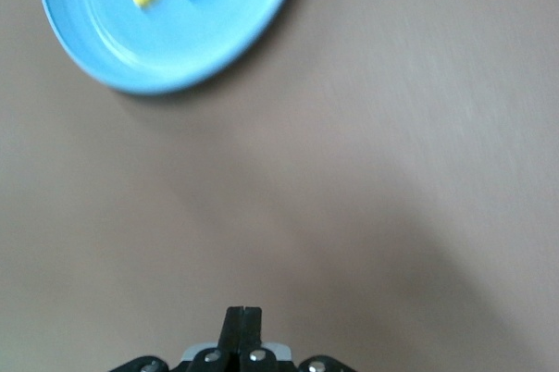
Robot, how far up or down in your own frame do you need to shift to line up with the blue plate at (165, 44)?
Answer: 152mm up
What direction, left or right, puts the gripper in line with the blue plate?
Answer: left
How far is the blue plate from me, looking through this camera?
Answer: 234mm
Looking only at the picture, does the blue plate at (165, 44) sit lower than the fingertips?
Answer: no
